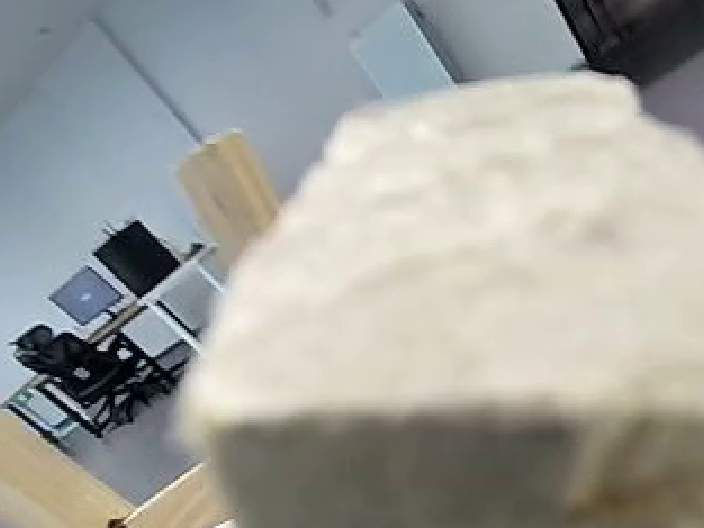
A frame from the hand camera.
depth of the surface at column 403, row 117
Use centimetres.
6.8 centimetres
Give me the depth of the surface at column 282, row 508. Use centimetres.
4.8 centimetres
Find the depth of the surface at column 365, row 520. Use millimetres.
47 millimetres
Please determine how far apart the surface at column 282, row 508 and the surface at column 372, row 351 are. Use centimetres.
1.3 centimetres
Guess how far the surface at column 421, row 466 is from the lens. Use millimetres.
44 millimetres
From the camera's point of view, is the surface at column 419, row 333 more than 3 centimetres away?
Yep
